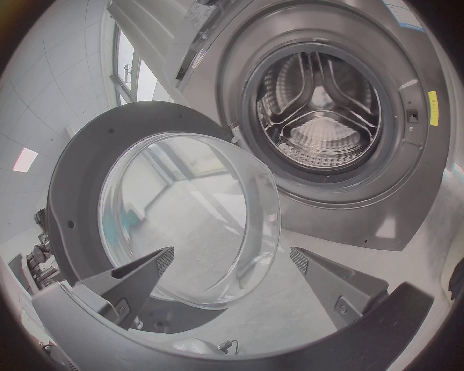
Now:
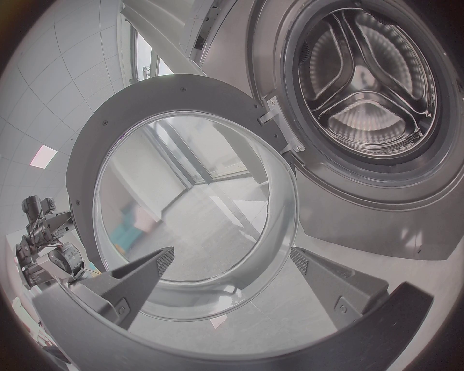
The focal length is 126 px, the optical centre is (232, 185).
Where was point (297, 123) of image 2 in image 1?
[252, 147]
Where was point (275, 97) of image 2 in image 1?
[237, 126]
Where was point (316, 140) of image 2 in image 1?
[267, 159]
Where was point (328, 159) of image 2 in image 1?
[275, 171]
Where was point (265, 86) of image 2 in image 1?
[230, 119]
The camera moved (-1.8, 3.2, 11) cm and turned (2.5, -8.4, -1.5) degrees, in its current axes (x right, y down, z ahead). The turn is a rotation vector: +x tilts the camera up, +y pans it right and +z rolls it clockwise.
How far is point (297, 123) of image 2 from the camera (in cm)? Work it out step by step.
In image 1: (252, 147)
Lens distortion: too large to triangulate
Depth by eye: about 20.5 cm
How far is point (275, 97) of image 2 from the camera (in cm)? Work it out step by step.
In image 1: (237, 126)
Lens distortion: too large to triangulate
Depth by eye: about 20.4 cm
